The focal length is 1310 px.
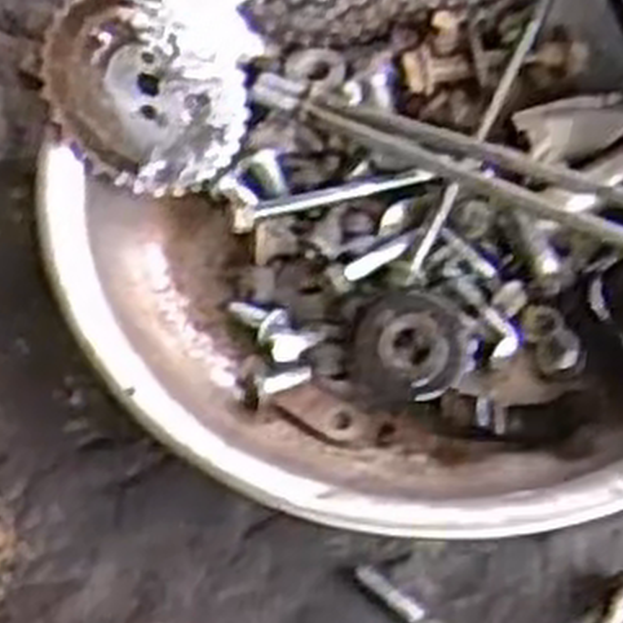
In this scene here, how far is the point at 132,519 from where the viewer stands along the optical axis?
1.121ft

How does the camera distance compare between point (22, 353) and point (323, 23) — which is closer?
point (22, 353)

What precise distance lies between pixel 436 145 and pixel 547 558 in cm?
12.0

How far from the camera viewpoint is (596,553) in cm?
33.6

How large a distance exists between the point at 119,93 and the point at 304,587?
147 millimetres

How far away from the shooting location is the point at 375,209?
1.241 feet

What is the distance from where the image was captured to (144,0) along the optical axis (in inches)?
14.82

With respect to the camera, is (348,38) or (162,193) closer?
(162,193)

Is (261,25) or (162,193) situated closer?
(162,193)

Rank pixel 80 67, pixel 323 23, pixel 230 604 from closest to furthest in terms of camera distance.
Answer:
pixel 230 604 < pixel 80 67 < pixel 323 23

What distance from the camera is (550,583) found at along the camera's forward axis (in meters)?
0.332

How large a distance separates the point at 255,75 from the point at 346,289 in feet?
0.256

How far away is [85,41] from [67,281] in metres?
0.075

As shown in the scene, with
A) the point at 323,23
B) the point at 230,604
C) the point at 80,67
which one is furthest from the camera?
the point at 323,23

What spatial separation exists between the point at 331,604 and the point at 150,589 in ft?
0.152

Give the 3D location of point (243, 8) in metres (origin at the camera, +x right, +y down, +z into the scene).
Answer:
(-0.021, -0.095, 0.408)

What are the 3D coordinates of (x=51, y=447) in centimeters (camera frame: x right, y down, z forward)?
(-7.0, 3.7, 35.0)

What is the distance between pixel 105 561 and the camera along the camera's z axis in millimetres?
337

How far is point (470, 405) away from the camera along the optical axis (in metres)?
0.346

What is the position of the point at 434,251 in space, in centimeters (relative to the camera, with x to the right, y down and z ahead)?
(3.5, -1.7, 36.7)

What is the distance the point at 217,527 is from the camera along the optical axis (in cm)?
33.9

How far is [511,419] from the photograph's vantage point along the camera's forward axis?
34.9 cm

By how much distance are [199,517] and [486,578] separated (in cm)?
7.5
